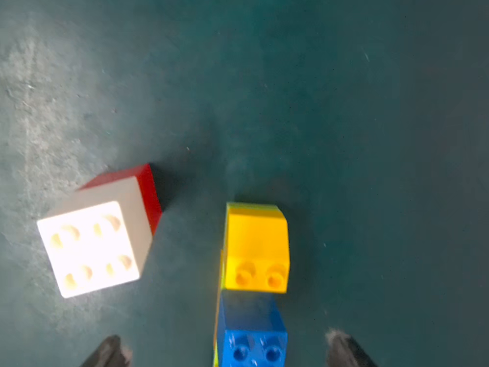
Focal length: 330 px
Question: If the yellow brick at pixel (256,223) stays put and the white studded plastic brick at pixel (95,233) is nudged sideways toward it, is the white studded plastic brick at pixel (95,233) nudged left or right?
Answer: right

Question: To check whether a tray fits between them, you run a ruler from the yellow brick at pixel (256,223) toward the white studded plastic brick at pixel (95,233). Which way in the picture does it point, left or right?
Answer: left

